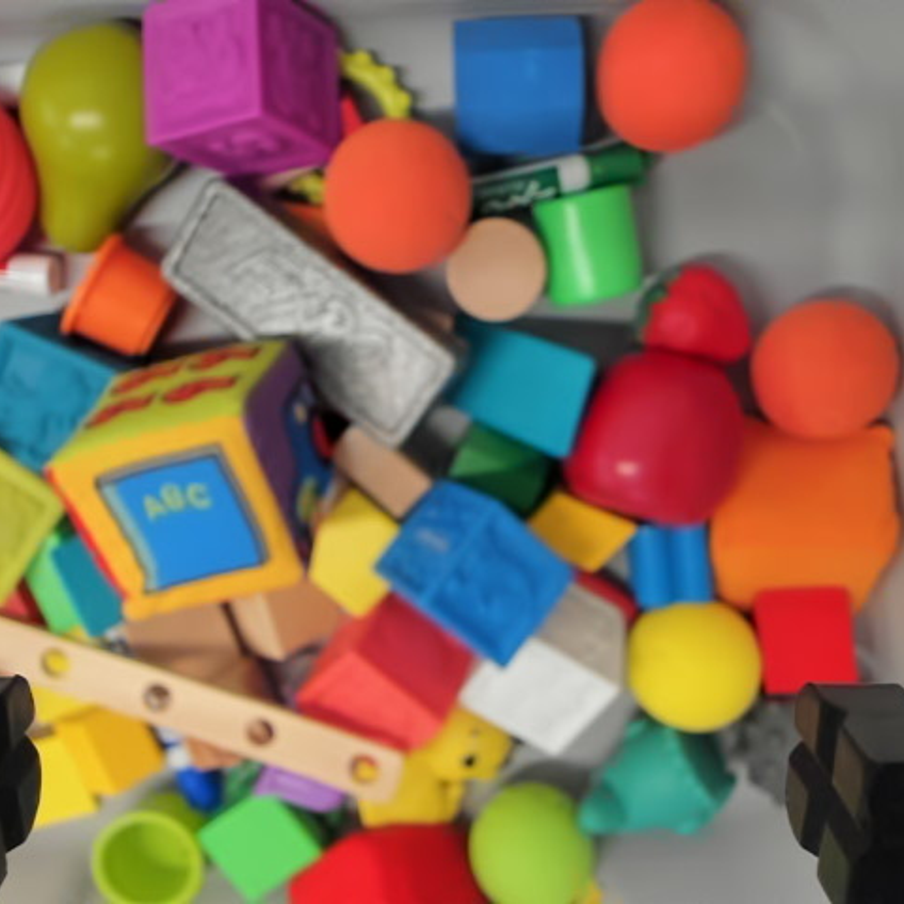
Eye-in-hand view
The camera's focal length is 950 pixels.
Q1. Please tell me the depth of the small green ball at (x=532, y=842) as seen from the camera.
[A] 95.4 cm
[B] 46.5 cm
A1. [B]

Q2. Exceeds 10 cm in width: the teal rubber toy at (x=660, y=782)?
[A] Yes
[B] No
A2. [B]

Q3. Estimate the camera's range to the round red toy at (x=660, y=437).
[A] 39.7 cm
[B] 63.5 cm
A3. [A]

Q4. At what distance from the camera does the yellow ball at (x=694, y=665) appear?
[A] 43.6 cm
[B] 91.6 cm
A4. [A]

